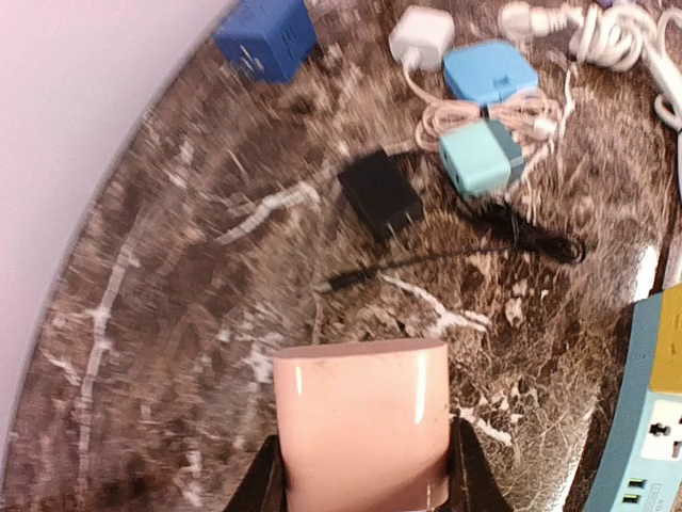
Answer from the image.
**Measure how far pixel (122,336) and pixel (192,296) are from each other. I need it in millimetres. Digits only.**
78

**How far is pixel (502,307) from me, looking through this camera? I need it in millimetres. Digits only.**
201

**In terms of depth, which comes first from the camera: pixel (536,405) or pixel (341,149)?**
pixel (536,405)

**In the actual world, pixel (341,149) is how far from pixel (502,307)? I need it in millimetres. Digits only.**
154

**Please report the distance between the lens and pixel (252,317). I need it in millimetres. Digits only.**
237

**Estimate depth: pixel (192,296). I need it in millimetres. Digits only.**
253

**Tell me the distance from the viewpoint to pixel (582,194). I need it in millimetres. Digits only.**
206

